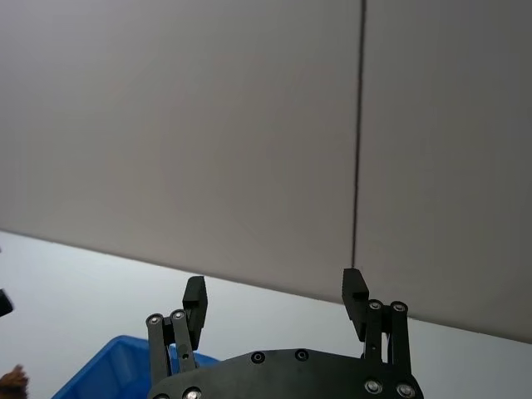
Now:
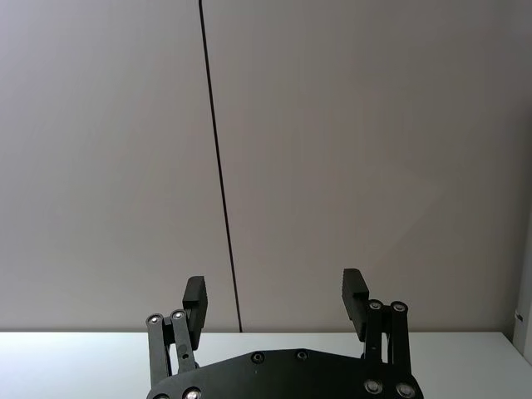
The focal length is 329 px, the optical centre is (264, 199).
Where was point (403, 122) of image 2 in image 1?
out of view
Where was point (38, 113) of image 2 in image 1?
[172, 52]
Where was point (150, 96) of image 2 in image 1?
[289, 34]
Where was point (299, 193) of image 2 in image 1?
[456, 162]
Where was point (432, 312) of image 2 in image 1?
out of view
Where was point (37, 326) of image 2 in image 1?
[157, 260]
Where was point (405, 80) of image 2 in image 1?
out of view
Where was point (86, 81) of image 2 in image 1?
[221, 17]
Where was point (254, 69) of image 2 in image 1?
out of view
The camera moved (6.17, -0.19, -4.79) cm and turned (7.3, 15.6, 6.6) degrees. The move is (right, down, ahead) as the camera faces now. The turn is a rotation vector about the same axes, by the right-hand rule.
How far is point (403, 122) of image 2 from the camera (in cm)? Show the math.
In image 1: out of view, so can't triangulate
Estimated depth ≈ 44.8 cm
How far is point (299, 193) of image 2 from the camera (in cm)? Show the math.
In image 1: (456, 162)
Lens distortion: small
With the camera's turn undone = (456, 162) rotated by (-7.3, -15.6, -6.6) degrees = (347, 191)
Disparity in x = 347 - 299 = 48 px
Pixels from centre = 347 - 264 = 83 px
Depth = (focal length * move right - pixels from centre * move ahead) / disparity = (329 * 6.17 - 83 * (-4.79)) / 48 = (2029.93 - (-397.57)) / 48 = 2427.5 / 48 = 50.6 cm
